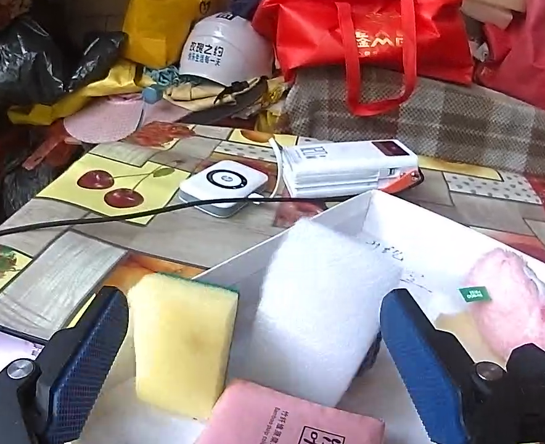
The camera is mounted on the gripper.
Which one is less deep in the scene, the spot at pixel column 536, row 134 or the spot at pixel column 206, row 293? Reply in plain English.

The closer one is the spot at pixel column 206, row 293.

How far off is the spot at pixel column 486, row 105 from whoever took this picture? Reply in plain English.

Maybe 23.9 inches.

How far from the camera would you say the spot at pixel column 41, row 344 is? Reply in plain English.

The depth is 6.6 inches.

